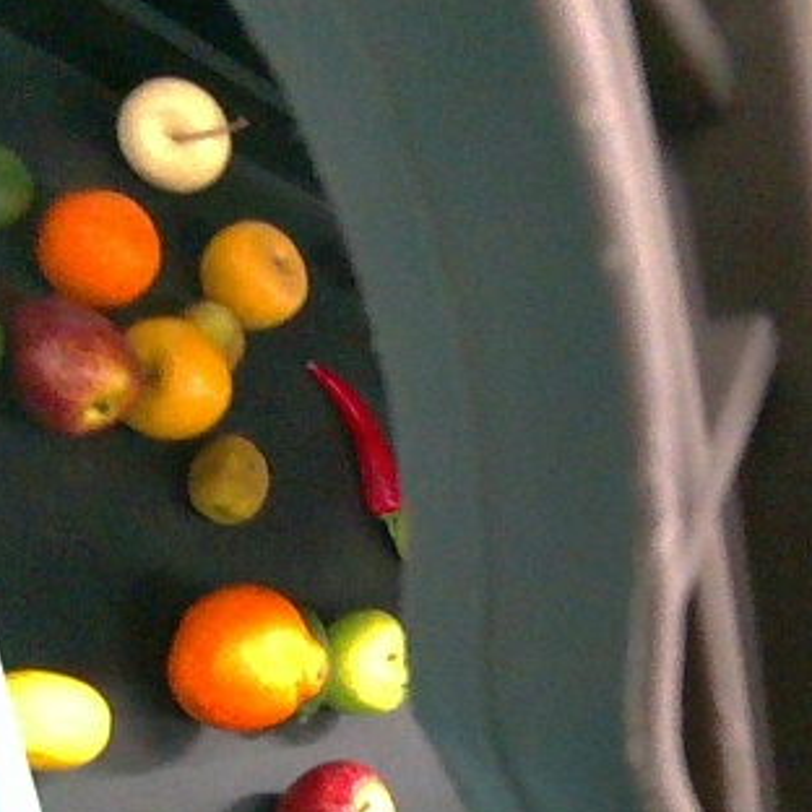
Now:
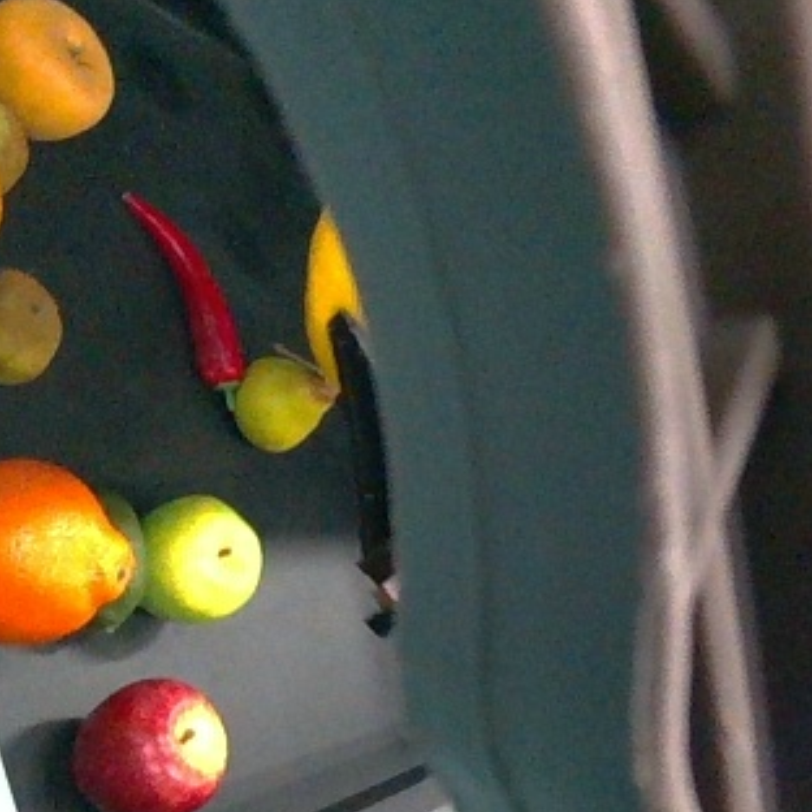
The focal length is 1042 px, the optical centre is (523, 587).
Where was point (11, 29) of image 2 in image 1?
[231, 249]
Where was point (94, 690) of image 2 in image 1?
[293, 769]
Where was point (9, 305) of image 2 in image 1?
[232, 464]
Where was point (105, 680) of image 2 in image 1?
[300, 761]
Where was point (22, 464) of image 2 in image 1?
[242, 588]
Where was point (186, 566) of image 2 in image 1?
[360, 668]
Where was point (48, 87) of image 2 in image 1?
[257, 289]
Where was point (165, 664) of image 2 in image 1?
[346, 749]
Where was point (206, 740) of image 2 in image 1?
[379, 811]
